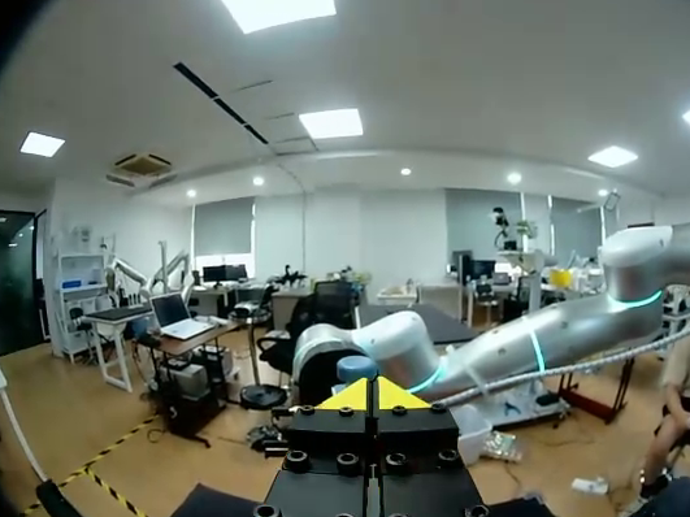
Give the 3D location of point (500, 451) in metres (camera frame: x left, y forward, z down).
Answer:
(-0.888, 1.122, 1.122)

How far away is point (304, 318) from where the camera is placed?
2.50m

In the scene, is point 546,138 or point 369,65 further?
point 546,138

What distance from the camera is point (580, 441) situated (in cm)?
99.6

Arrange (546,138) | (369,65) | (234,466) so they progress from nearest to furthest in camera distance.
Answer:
1. (234,466)
2. (369,65)
3. (546,138)

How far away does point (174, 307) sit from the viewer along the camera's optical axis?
179.2 cm

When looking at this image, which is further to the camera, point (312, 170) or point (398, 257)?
point (398, 257)

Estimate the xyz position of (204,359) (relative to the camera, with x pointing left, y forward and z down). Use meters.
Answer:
(1.266, 2.108, 0.862)

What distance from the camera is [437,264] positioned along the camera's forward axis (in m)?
4.90

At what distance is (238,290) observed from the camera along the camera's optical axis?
4.85 meters

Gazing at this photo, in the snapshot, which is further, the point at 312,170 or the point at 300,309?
the point at 312,170

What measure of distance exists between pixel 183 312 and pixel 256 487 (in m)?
1.38

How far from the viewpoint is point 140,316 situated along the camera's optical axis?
2.27 meters

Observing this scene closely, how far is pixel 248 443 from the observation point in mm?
1482

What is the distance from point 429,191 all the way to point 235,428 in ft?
15.63

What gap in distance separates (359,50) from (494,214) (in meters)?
1.52

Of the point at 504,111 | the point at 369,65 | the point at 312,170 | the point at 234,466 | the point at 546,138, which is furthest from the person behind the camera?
the point at 312,170

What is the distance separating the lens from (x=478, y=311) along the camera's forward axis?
4.27 m

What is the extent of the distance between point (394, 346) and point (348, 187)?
4838 mm

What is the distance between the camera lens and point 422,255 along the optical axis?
4922 millimetres

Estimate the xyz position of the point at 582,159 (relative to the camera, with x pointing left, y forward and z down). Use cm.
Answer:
(-323.7, 258.3, -148.4)

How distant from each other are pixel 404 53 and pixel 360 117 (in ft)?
3.49

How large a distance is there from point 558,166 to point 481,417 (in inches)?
143.45
